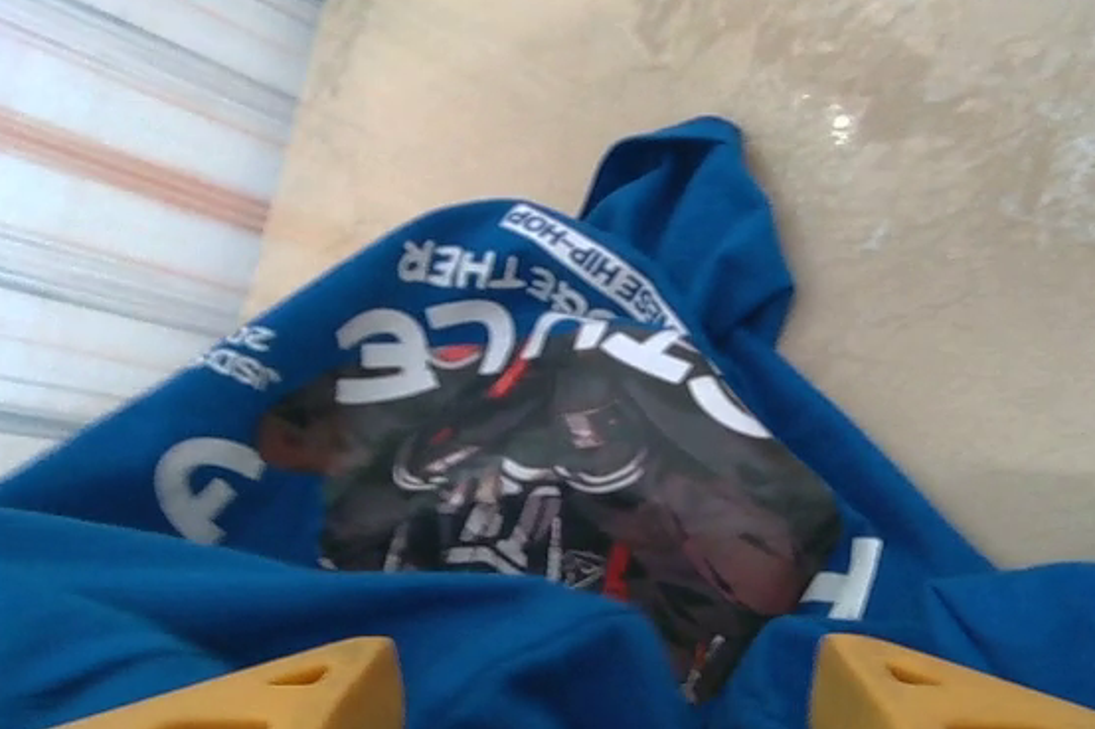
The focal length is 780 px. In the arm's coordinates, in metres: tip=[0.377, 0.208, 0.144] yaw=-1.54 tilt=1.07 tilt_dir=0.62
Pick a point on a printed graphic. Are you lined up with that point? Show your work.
Printed graphic: at (588, 467)
Where the gripper would land if it went straight down: (1010, 674)
Error right in the image ≈ -0.076 m
Error up in the image ≈ 0.051 m
Image right, in the arm's axes = (cos(yaw), sin(yaw)) = (cos(-1.54), sin(-1.54)) = (0.031, -1.000)
Image up, in the arm's axes = (-sin(yaw), cos(yaw)) = (1.000, 0.031)
Move = error right · image right + error up · image up = -0.076 · (0.031, -1.000) + 0.051 · (1.000, 0.031) = (0.049, 0.078) m
Goal = tip + move = (0.377, 0.208) + (0.049, 0.078) = (0.426, 0.286) m
Length of the move = √(0.049² + 0.078²) = 0.092 m
Lined up (within 0.02 m)? 0.092 ≥ 0.02, so no
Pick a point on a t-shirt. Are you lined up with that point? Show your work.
T-shirt: at (520, 447)
Where the gripper would land if it went straight down: (1010, 674)
Error right in the image ≈ -0.095 m
Error up in the image ≈ 0.060 m
Image right, in the arm's axes = (cos(yaw), sin(yaw)) = (cos(-1.54), sin(-1.54)) = (0.031, -1.000)
Image up, in the arm's axes = (-sin(yaw), cos(yaw)) = (1.000, 0.031)
Move = error right · image right + error up · image up = -0.095 · (0.031, -1.000) + 0.060 · (1.000, 0.031) = (0.057, 0.097) m
Goal = tip + move = (0.377, 0.208) + (0.057, 0.097) = (0.434, 0.305) m
Length of the move = √(0.057² + 0.097²) = 0.113 m
Lined up (within 0.02 m)? 0.113 ≥ 0.02, so no
